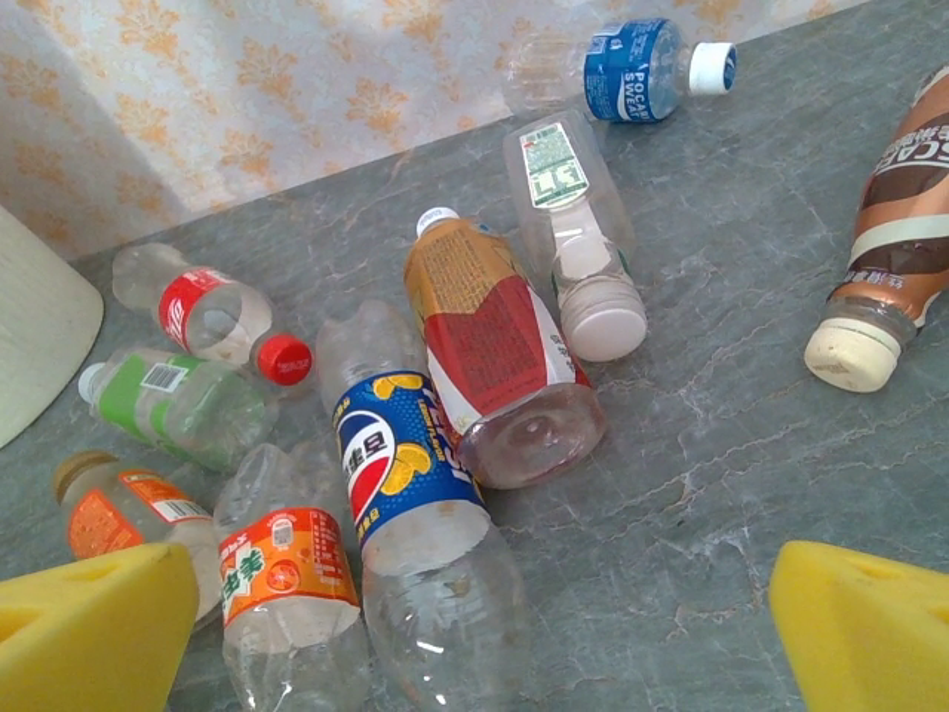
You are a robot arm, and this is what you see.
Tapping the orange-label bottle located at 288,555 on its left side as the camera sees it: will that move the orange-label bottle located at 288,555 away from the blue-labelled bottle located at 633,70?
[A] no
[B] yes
A
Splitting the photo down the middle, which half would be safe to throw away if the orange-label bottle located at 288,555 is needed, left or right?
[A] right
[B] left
A
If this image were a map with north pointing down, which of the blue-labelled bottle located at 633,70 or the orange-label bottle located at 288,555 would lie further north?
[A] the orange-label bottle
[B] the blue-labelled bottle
A
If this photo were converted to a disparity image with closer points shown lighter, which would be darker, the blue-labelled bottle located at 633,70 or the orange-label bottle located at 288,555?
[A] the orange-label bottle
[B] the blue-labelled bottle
B
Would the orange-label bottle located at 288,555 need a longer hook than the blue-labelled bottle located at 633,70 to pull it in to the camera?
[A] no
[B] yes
A
